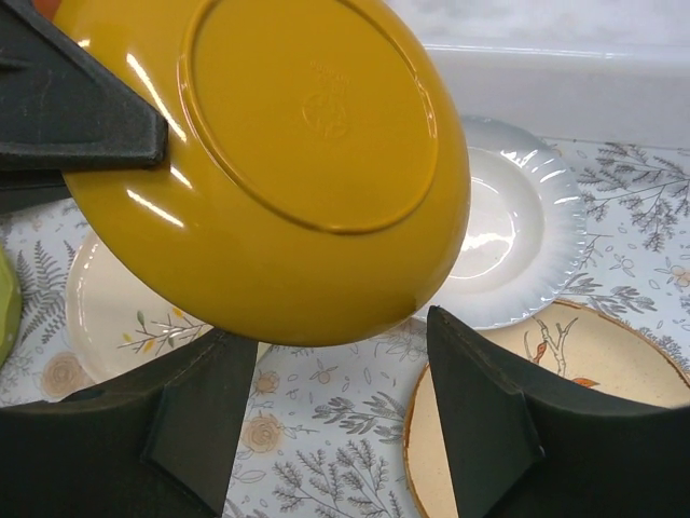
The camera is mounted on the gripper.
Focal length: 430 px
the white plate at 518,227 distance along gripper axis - 16 cm
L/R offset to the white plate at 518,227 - 14 cm right
